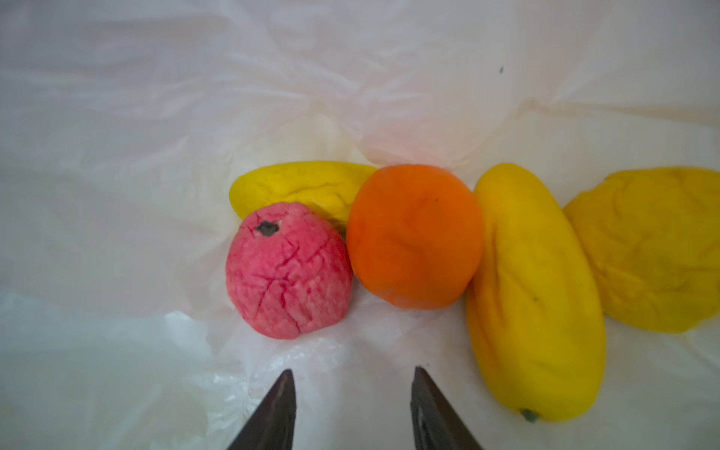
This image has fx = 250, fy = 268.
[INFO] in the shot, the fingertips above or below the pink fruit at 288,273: below
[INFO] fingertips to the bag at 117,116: 37.0 centimeters
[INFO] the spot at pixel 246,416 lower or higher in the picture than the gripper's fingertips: lower
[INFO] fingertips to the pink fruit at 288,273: 5.2 centimeters
